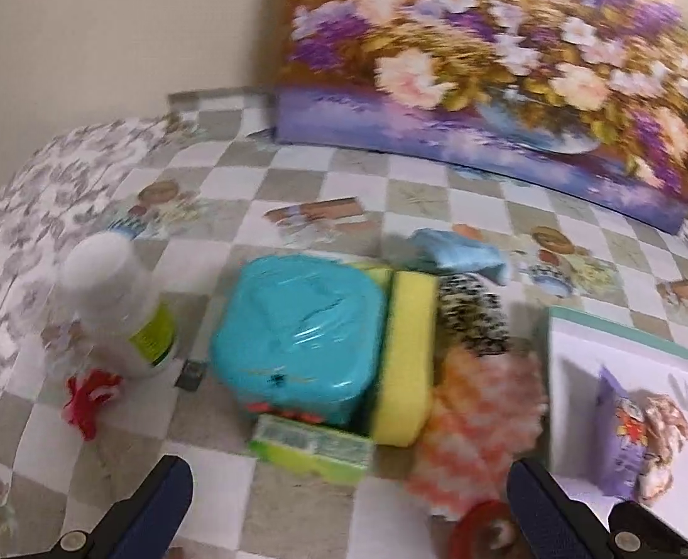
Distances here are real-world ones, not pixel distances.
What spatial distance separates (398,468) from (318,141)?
0.373 meters

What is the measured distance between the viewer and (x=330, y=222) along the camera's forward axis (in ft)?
1.189

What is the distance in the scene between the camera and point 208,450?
222 millimetres

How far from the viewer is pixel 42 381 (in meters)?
0.242

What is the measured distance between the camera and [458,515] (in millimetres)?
169

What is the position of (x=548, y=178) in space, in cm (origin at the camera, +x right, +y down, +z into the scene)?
(25.3, -13.7, 42.9)

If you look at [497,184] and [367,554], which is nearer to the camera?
[367,554]

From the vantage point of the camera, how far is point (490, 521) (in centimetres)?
17.8

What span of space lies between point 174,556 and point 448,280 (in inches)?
9.97

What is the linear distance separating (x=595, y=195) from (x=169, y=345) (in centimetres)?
51.2

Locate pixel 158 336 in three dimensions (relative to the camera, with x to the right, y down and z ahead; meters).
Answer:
(-0.124, 0.034, 0.235)

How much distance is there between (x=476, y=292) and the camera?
0.228m

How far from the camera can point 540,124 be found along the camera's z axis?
1.296 ft

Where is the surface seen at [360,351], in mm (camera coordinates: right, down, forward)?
(8, 34, 181)

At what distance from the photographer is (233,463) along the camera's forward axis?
217 mm

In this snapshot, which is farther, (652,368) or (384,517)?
(652,368)

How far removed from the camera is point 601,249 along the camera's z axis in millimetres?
371

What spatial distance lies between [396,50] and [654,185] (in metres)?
0.379

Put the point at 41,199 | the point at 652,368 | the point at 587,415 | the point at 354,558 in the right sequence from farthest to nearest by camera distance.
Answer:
the point at 41,199
the point at 652,368
the point at 587,415
the point at 354,558

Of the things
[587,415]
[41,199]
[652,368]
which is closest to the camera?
[587,415]

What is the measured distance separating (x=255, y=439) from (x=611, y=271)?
0.392 metres

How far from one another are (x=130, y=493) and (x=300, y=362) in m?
0.157
